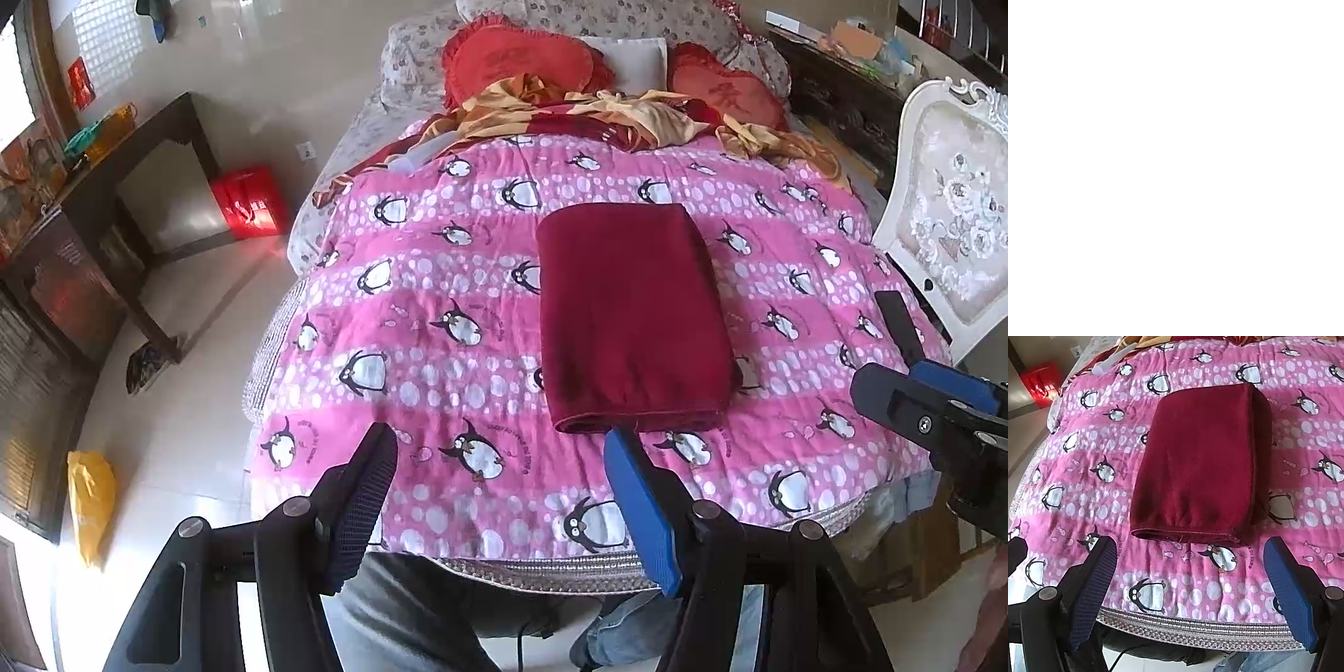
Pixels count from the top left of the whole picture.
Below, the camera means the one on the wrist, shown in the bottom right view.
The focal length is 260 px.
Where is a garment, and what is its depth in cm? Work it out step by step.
Pixel: (1202, 471)
Edges: (1143, 457), (1270, 467)
Span in the image = √((1270 − 1143)² + (467 − 457)²) = 127 px
Physical span ≈ 19.6 cm
Distance = focal length × physical span ÷ span in the image = 260 × 19.6 ÷ 127 = 40.1 cm
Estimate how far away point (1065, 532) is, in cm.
38.9
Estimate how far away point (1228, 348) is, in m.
0.542
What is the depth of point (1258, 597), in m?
0.285
